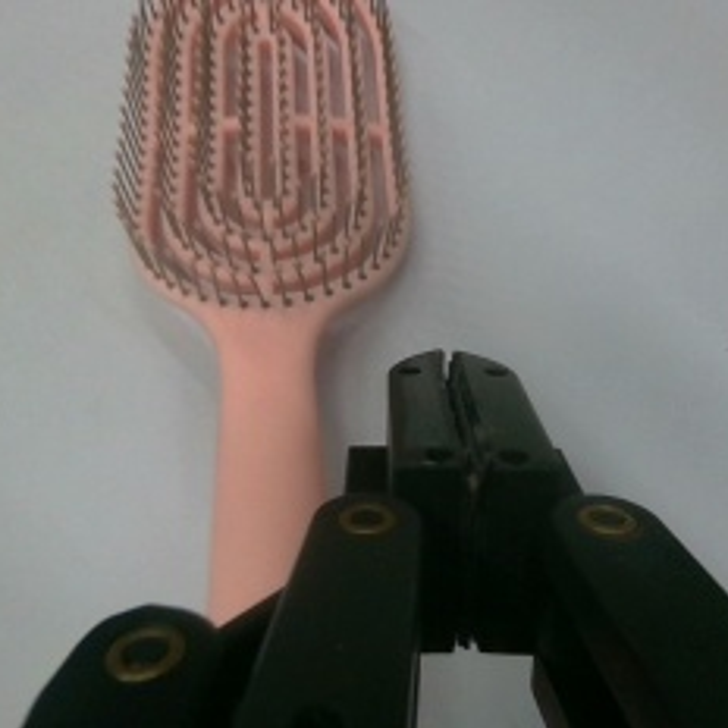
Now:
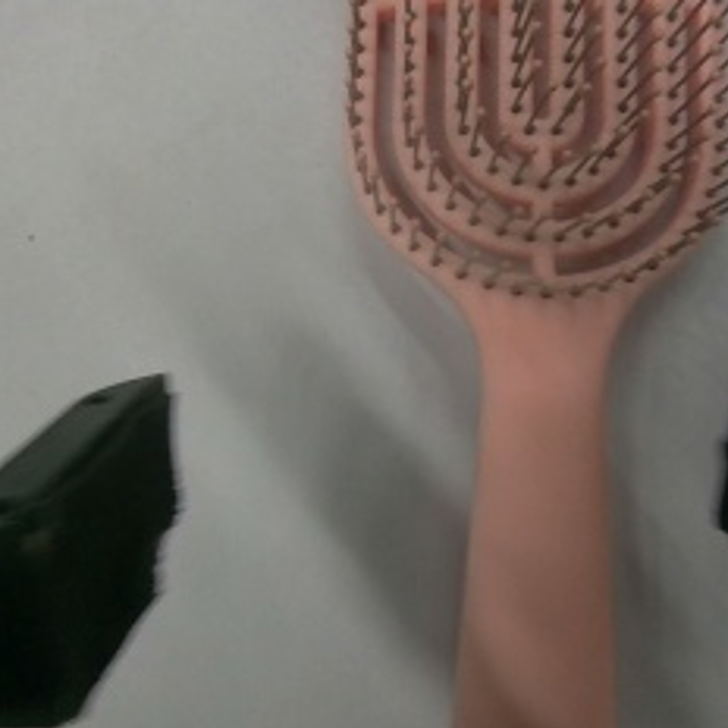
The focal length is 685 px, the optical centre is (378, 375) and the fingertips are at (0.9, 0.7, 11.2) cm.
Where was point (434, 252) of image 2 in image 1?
[185, 287]
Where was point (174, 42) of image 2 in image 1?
[4, 173]
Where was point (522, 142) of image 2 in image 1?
[252, 214]
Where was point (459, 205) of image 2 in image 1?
[205, 256]
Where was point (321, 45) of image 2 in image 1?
[117, 169]
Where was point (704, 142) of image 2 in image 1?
[387, 211]
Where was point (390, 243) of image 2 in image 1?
[155, 287]
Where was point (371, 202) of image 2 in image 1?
[143, 262]
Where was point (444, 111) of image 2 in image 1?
[197, 201]
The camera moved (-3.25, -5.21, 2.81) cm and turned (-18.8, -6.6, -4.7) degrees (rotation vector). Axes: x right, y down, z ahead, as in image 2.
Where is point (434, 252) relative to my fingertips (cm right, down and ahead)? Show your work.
Same point in image 1: (185, 287)
Lens distortion: small
Corrected for the turn = (185, 287) rotated by (18.8, 6.6, 4.7) degrees = (271, 31)
Parallax in y = 31 - 252 = -221 px
Pixels from centre = 31 - 375 = -344 px
Depth = (focal length * move down - pixels from centre * move ahead) / parallax = (685 * (-5.21) - (-344) * 2.81) / (-221) = (-3568.85 - (-966.64)) / (-221) = -2602.21 / (-221) = 11.8 cm
Right of the camera = (x - centre x) * depth / focal length = (434 - 378) * 11.8 / 685 = 1.0 cm
Down from the camera = (y - centre y) * depth / focal length = (252 - 375) * 11.8 / 685 = -2.1 cm
From the fingertips = (right, down, depth) - fingertips = (1.0, -2.1, 11.8) - (0.9, 0.7, 11.2) = (0.1, -2.8, 0.6) cm
Between the fingers? no
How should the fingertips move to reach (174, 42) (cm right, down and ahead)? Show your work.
Same point in image 1: (4, 173)
Lens distortion: small
Corrected for the turn = (4, 173) rotated by (18.8, 6.6, 4.7) degrees = (76, -120)
Parallax in y = -120 - 42 = -162 px
Pixels from centre = -120 - 375 = -495 px
Depth = (focal length * move down - pixels from centre * move ahead) / parallax = (685 * (-5.21) - (-495) * 2.81) / (-162) = (-3568.85 - (-1390.95)) / (-162) = -2177.9 / (-162) = 13.4 cm
Right of the camera = (x - centre x) * depth / focal length = (174 - 378) * 13.4 / 685 = -4.0 cm
Down from the camera = (y - centre y) * depth / focal length = (42 - 375) * 13.4 / 685 = -6.5 cm
From the fingertips = (right, down, depth) - fingertips = (-4.0, -6.5, 13.4) - (0.9, 0.7, 11.2) = (-4.9, -7.2, 2.2) cm
Between the fingers? no
